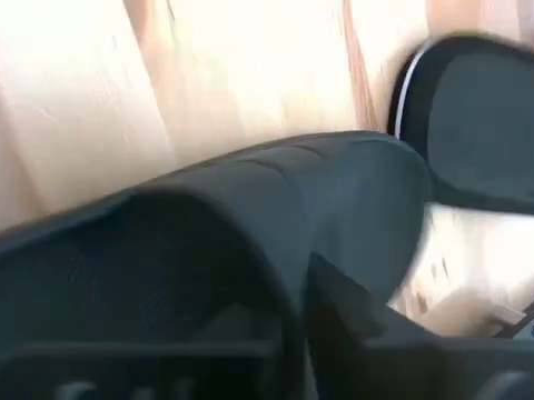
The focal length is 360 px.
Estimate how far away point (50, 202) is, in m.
0.11
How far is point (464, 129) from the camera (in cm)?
17.8
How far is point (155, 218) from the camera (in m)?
0.12
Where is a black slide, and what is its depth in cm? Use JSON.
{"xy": [504, 115], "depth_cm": 18.6}
